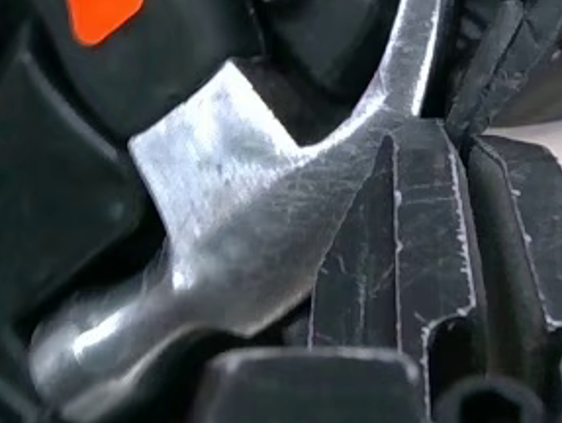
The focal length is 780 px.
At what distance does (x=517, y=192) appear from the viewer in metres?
0.081

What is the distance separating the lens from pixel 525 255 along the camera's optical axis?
72 mm

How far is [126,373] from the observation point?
15.4 centimetres

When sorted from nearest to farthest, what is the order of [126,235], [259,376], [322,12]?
[259,376], [322,12], [126,235]

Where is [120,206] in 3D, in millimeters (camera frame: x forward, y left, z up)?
(147, 28, 1)

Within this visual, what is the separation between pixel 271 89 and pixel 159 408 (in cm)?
7.3

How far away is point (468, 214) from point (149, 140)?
75mm

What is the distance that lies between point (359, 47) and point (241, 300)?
0.160ft

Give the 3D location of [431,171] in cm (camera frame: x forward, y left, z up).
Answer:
(8.9, -1.8, 0.5)

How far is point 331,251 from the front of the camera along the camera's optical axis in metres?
0.081

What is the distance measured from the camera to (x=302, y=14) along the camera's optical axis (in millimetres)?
122

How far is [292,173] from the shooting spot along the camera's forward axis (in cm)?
12.7

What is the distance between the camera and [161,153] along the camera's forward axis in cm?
13.9

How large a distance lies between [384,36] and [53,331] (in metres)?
0.087

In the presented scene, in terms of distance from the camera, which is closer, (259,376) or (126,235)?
(259,376)

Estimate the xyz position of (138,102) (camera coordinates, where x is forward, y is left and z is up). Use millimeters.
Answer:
(139, 24, 19)

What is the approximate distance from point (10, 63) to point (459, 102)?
0.083m

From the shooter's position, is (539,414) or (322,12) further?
(322,12)

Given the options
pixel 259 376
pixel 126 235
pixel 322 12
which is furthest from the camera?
pixel 126 235

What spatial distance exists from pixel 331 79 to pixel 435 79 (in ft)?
0.054

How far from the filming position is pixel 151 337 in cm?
14.9

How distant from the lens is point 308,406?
5.9 cm
